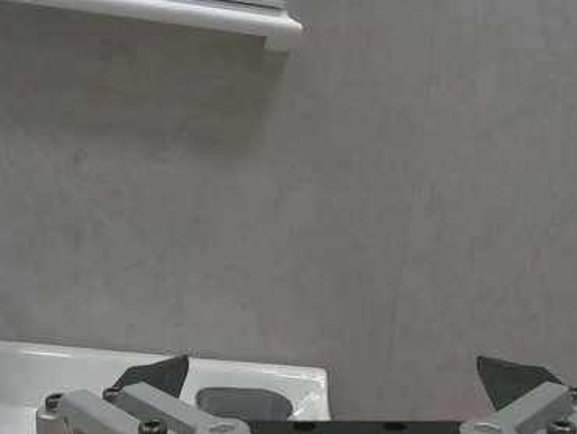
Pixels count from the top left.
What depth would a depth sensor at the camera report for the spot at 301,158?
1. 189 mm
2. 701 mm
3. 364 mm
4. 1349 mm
2

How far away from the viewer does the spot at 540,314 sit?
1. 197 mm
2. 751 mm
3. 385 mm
2

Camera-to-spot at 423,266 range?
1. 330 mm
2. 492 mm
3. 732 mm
3

